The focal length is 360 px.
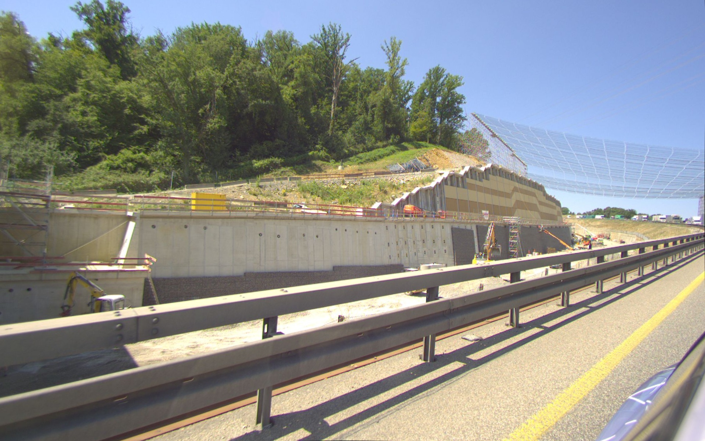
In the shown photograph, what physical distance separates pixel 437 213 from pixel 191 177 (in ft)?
130

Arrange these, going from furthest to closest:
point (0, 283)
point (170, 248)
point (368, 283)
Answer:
point (368, 283) > point (170, 248) > point (0, 283)

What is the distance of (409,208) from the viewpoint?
192 ft

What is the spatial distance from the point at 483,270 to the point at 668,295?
128 feet

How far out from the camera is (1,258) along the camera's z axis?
67.6ft

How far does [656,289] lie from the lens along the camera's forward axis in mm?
7966

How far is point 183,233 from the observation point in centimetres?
3085

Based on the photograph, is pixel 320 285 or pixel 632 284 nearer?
pixel 632 284

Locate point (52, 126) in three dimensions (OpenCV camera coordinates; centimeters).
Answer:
(-4386, -1280, 5411)

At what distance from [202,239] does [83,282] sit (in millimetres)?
11185

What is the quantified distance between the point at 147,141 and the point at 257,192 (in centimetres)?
2238

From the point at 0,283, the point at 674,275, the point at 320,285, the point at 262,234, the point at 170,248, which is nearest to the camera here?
the point at 674,275

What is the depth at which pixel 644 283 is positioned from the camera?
883cm

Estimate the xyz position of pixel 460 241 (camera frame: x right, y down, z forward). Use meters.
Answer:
(19.29, 4.09, 62.37)

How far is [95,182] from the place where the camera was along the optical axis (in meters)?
47.9

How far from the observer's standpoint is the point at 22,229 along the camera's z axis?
82.9 ft

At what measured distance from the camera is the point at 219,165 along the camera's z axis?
64809 millimetres

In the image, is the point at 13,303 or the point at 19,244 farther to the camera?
the point at 19,244

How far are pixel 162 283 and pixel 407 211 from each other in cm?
4172

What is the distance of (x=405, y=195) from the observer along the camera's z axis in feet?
201

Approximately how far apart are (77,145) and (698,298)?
219 feet

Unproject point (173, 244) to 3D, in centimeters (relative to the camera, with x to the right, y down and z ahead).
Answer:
(-1442, 226, 3010)

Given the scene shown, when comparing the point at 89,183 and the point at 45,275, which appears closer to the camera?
the point at 45,275
